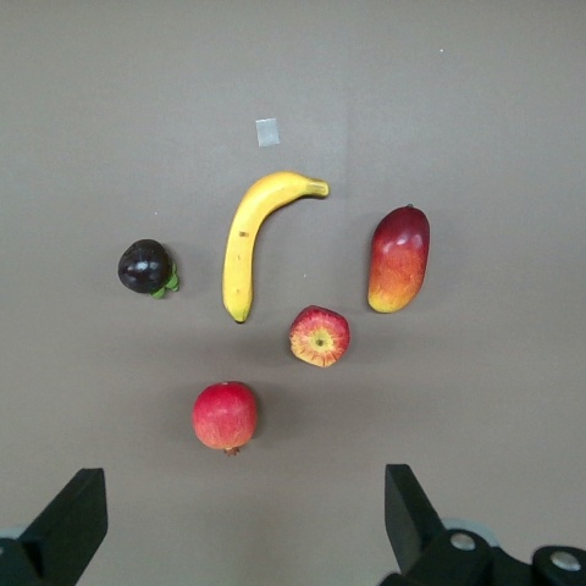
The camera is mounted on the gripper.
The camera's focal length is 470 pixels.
[request] If you index the photo as a matrix with rows counted from the top, does the apple at column 319, row 335 sit in a later row than the banana at column 276, row 189?
[reply] Yes
[request] Would a hand coming straight in from the right edge of the frame pass the apple at column 319, row 335's horizontal position before reaching the red round fruit at column 224, row 408's?
[reply] Yes
[request] If the red round fruit at column 224, row 408 started tipping sideways toward the apple at column 319, row 335, which side of the red round fruit at column 224, row 408, right or left as the camera sees it, would need a brace?
[reply] Right
[request] Using the usual image convention with the origin at the top-left corner, which has a smaller row index: the banana at column 276, row 189 or the apple at column 319, row 335?
[reply] The banana
